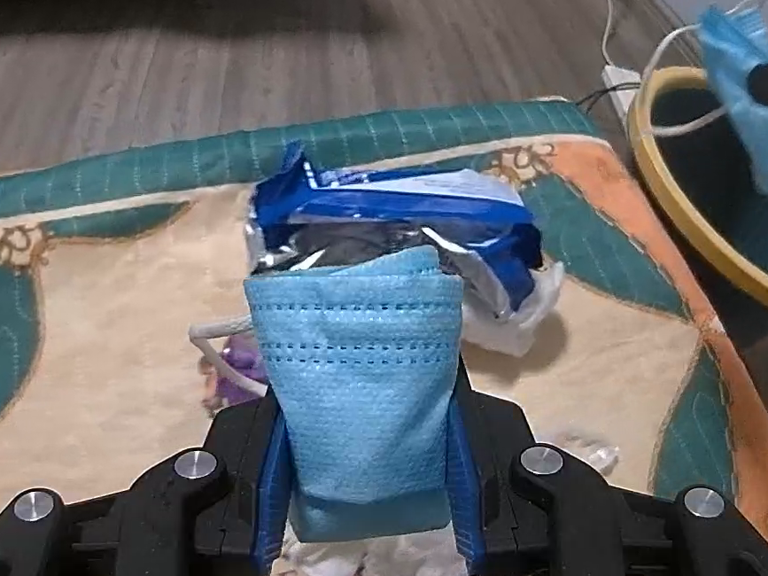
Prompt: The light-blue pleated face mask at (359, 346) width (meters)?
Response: 0.032 m

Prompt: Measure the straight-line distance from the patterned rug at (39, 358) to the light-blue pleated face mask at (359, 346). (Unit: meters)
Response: 0.233 m

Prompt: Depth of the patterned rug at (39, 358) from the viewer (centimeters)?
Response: 24.4 cm

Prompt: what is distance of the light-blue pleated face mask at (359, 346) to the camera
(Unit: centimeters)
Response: 9.6 cm

